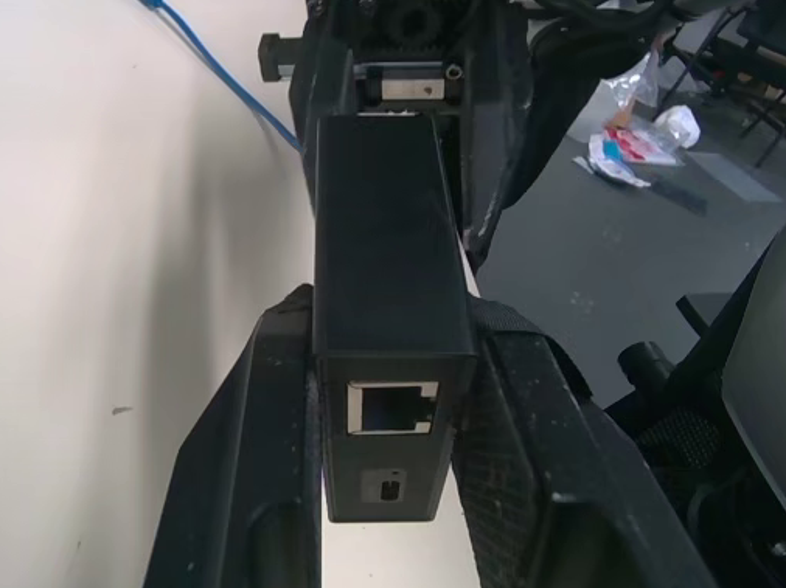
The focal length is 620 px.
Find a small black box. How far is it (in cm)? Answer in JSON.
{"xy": [395, 348], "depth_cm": 7.0}
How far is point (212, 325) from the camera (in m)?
0.247
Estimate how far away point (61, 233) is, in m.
0.261
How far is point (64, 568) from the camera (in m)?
0.171
